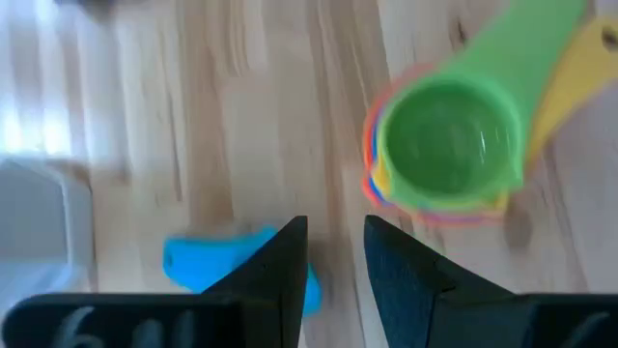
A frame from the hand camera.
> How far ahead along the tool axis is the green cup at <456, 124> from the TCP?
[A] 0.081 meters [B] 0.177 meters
A
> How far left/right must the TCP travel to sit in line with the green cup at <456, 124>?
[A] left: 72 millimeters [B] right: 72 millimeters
B
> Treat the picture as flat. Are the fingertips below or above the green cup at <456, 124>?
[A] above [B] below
B
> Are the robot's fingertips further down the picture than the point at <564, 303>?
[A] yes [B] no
B
